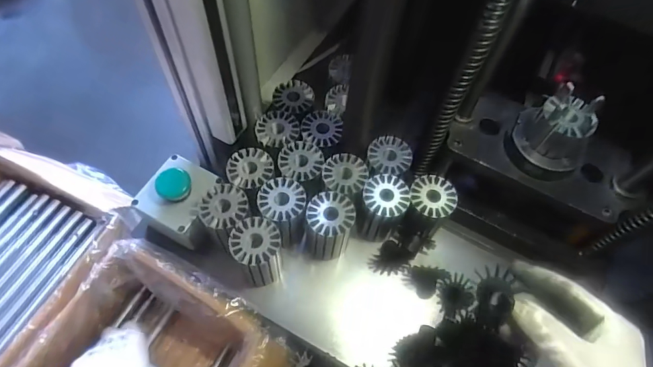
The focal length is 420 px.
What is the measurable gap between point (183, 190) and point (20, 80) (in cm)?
162.0

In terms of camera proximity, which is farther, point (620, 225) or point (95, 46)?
point (95, 46)

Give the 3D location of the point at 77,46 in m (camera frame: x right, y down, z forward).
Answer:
(-1.048, -0.577, 1.776)

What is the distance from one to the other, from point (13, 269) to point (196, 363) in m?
0.240

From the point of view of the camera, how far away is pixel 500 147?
47.2cm

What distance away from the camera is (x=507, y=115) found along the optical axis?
1.591 ft

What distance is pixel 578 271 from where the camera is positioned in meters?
0.515

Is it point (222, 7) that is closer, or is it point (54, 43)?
point (222, 7)

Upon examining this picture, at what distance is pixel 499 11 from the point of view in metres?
0.326

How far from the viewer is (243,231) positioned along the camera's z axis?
44.2 centimetres

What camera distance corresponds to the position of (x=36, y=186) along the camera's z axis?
0.544 m

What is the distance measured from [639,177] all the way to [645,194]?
18 millimetres

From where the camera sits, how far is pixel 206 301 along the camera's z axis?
0.468m

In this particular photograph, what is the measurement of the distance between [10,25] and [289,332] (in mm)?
2049

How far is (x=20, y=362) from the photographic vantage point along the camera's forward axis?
42.9 centimetres

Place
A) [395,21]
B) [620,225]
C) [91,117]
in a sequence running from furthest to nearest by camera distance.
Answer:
1. [91,117]
2. [620,225]
3. [395,21]

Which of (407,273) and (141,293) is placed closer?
(407,273)

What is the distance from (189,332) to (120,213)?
17.7 centimetres

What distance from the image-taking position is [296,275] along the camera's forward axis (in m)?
0.505

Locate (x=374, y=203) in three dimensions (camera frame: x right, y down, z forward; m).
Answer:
(0.054, 0.022, 0.466)

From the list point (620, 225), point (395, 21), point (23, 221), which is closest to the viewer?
point (395, 21)

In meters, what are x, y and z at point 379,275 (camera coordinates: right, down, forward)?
(0.064, 0.110, 0.508)

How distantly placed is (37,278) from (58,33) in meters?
1.686
